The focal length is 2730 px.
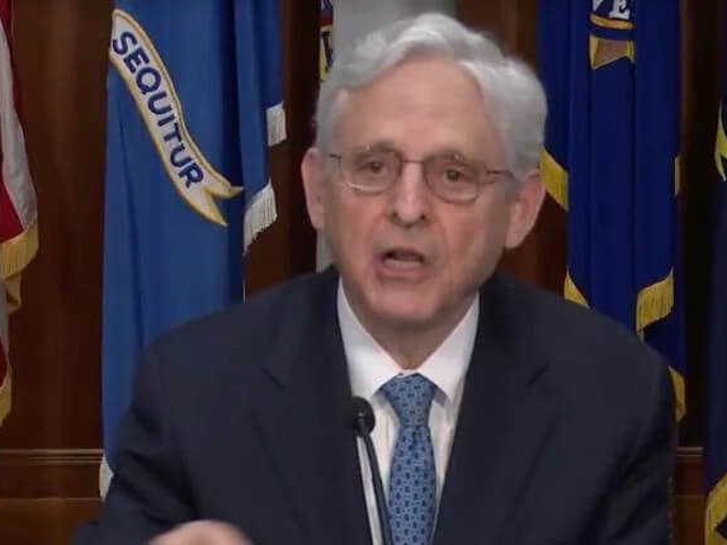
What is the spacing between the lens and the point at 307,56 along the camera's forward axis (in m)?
7.27

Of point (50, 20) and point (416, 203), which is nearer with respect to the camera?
point (416, 203)

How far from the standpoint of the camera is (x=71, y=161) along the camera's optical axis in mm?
7333

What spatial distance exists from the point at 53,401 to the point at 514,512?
4.48 m

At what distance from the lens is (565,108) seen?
648 centimetres

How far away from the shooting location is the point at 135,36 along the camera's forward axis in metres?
6.32

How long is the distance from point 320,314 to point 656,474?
0.49m

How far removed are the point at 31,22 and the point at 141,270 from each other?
3.53 feet

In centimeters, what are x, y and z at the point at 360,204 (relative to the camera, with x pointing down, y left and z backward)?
(-8, 0, -324)

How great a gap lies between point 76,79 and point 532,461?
13.7 feet

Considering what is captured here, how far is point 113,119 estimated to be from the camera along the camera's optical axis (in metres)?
6.36

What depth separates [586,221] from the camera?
6.48 meters

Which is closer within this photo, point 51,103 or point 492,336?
point 492,336

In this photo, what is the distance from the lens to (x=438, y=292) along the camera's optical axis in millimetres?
3243

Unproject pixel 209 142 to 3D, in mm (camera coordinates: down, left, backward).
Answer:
(-302, 357, -6346)

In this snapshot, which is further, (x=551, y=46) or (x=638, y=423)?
(x=551, y=46)

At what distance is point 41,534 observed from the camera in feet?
24.8

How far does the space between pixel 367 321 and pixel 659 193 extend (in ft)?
10.1

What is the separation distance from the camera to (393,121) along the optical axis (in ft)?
10.5

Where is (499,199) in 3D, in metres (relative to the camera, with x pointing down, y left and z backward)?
(-0.09, -0.16, -3.31)

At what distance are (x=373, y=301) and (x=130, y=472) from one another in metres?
0.35
